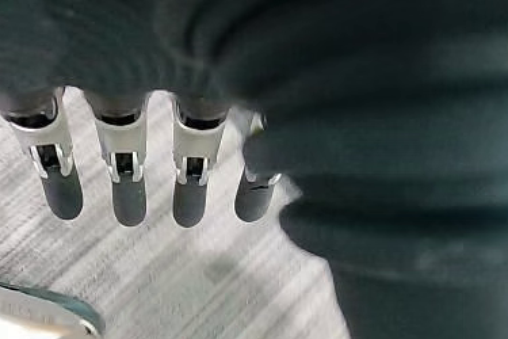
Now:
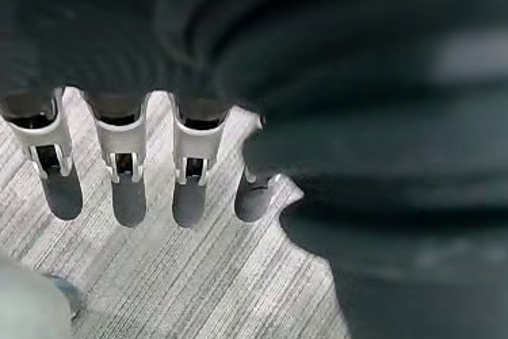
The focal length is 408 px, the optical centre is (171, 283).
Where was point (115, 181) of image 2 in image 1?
on the gripper
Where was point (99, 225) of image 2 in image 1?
[128, 262]
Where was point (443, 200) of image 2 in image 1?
on the gripper
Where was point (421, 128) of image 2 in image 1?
on the gripper
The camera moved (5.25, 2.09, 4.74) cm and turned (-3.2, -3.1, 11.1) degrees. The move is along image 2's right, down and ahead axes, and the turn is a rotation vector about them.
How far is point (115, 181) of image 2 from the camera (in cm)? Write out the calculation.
In image 1: it moves with the camera, so can't triangulate
Depth ≈ 17.5 cm
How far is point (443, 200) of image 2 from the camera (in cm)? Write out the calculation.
In image 1: it moves with the camera, so can't triangulate
Depth ≈ 4.6 cm
